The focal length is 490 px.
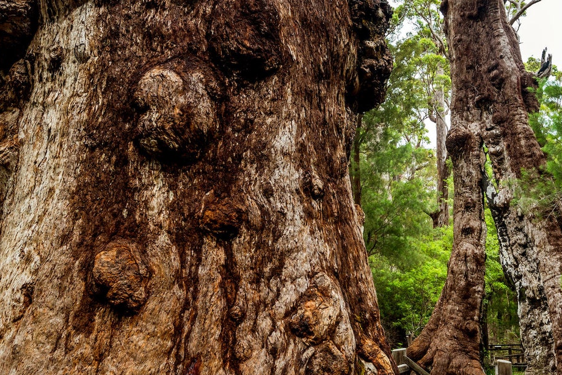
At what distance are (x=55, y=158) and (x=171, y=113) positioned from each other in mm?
551

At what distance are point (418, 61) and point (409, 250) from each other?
5.04m

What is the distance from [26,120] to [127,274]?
1058 mm

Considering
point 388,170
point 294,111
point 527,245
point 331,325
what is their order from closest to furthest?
point 331,325 < point 294,111 < point 527,245 < point 388,170

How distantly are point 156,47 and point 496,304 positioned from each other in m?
14.3

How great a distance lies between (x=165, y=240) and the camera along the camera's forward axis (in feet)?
6.45

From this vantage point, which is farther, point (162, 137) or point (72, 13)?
point (72, 13)

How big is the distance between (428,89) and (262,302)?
1899 cm

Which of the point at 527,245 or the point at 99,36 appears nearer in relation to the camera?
the point at 99,36

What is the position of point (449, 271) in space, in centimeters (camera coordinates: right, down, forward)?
(293, 145, 844)

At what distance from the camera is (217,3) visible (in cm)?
225

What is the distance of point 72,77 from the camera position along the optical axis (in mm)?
2271

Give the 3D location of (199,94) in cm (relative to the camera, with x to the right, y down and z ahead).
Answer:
(-33, -39, 206)

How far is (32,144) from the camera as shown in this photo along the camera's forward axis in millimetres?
2302

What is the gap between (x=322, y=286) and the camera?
194 cm

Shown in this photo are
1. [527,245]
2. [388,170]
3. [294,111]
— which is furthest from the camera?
[388,170]

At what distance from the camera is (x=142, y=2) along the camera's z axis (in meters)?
2.28

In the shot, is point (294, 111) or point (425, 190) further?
point (425, 190)

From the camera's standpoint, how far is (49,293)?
196cm

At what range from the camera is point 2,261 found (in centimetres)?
220

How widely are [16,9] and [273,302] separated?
1.90 meters

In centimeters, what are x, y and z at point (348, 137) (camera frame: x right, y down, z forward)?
(37, -28, 266)

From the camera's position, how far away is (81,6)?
237cm
